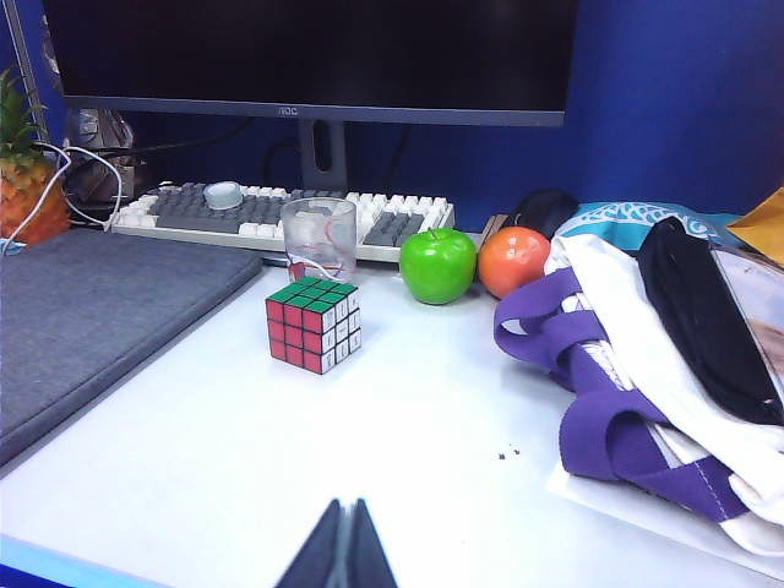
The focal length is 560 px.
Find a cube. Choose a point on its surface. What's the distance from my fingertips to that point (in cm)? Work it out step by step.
Where the fingertips would meet: pixel (346, 509), depth ≈ 9.6 cm
Cube: pixel (311, 312), depth ≈ 43.4 cm
Ahead = object depth - fingertip depth = 43.4 - 9.6 = 33.8 cm
Right of the fingertips ≈ -5.9 cm
Down from the fingertips ≈ -2.1 cm
Distance = sqrt(ahead^2 + right^2 + down^2) = sqrt(33.8^2 + (-5.9)^2 + (-2.1)^2) = 34.4 cm
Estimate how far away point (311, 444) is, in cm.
37.5
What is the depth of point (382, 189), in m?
0.778
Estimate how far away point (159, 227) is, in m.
0.697
